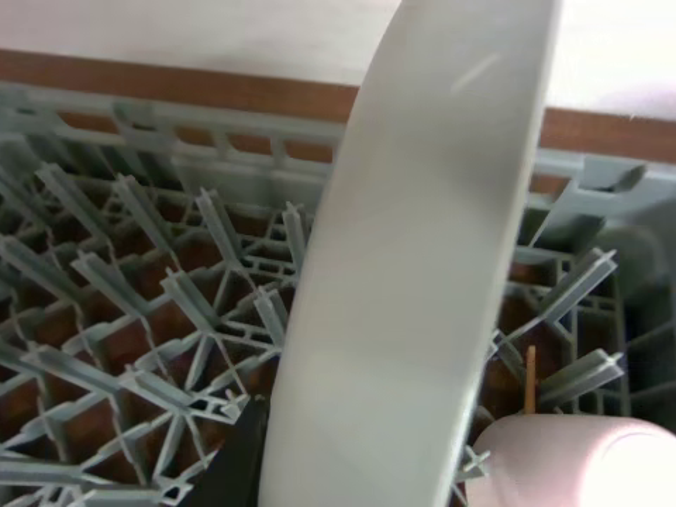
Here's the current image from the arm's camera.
(1) Is the distance from the camera to the point at (669, 457) greater than the distance to the point at (147, 318)? (yes/no)
Solution: no
(2) Along the viewing direction, how far away is the point at (16, 309)? Tell me briefly.
Solution: 0.315 metres, roughly.
(3) Distance of the point at (106, 206) from the lens? Answer in a sentence.
Solution: The point at (106, 206) sits about 0.341 metres away.
